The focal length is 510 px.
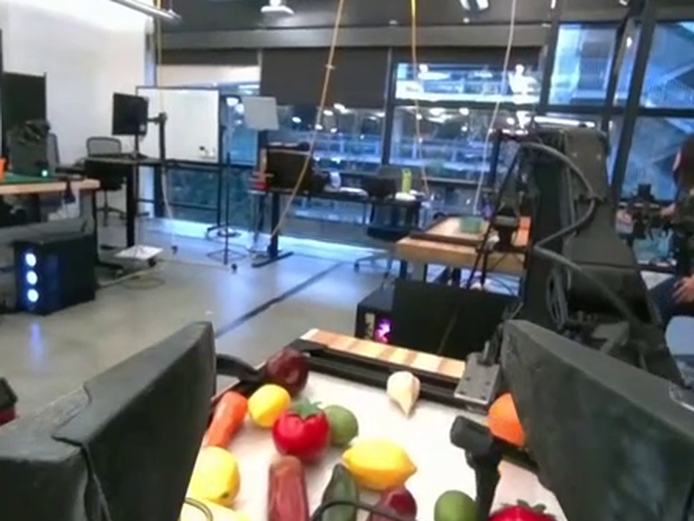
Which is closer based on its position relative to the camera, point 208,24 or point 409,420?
point 409,420

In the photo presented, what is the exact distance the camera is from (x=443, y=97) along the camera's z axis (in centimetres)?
439.4

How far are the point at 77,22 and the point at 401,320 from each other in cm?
439.8

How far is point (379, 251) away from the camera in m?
4.723

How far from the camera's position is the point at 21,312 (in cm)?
301.2

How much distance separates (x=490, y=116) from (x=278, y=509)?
4274 millimetres

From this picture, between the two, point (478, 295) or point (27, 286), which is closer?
point (478, 295)

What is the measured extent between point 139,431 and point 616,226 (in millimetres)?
565

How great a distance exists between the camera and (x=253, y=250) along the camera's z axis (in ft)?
15.858

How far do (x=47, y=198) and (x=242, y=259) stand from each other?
5.598ft

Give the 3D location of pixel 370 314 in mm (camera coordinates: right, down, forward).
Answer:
(99, 239, 2260)

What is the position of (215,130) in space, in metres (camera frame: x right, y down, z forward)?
(-1.281, -1.268, 4.835)

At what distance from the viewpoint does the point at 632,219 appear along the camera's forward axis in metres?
2.470

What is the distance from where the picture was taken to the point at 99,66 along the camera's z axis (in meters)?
4.723

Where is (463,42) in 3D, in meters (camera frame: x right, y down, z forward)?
(0.969, -1.818, 4.271)

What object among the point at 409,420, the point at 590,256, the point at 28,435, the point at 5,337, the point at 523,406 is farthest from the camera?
the point at 5,337

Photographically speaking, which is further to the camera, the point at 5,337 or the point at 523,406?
the point at 5,337

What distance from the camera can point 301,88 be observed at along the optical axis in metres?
4.761

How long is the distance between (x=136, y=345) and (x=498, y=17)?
3.692 meters

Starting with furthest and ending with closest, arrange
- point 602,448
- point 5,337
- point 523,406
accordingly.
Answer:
point 5,337, point 523,406, point 602,448

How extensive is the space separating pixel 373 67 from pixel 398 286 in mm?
3098

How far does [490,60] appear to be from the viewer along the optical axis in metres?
4.236

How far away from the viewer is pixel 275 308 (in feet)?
11.286
